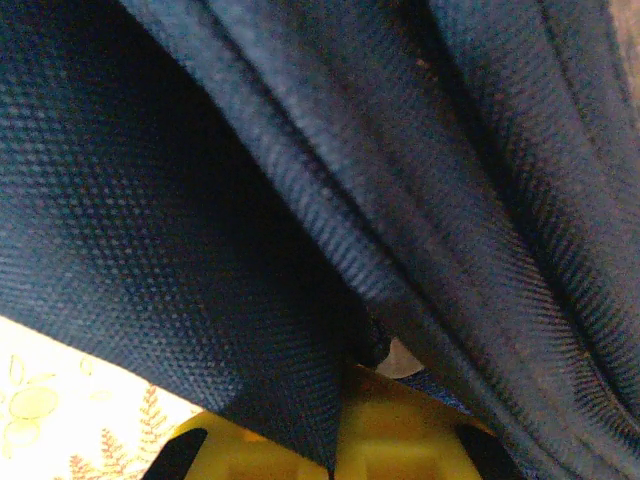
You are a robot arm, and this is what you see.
Camera-to-point [256, 444] range in cm? Tell me briefly.
Estimated at 6 cm.

Going by depth from the camera, is point [96, 126] the nearer one relative to point [83, 411]? Return a boolean.
true

Given 6.4 cm, is point [13, 363] nearer the camera than that? Return a boolean.
false

Please tell me the depth of point [152, 419] as seen from the camera. Measure in cm. Tell me briefly.
It's 15 cm away.

What's the distance from my viewpoint to point [277, 369] in cm? Tell me briefly.
That's 6 cm.

